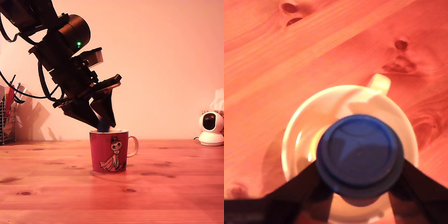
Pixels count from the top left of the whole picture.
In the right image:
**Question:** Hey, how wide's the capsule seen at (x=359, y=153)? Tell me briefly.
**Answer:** My estimate is 1.3 in.

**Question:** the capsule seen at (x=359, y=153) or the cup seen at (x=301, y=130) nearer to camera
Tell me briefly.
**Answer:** The capsule, by the look of it.

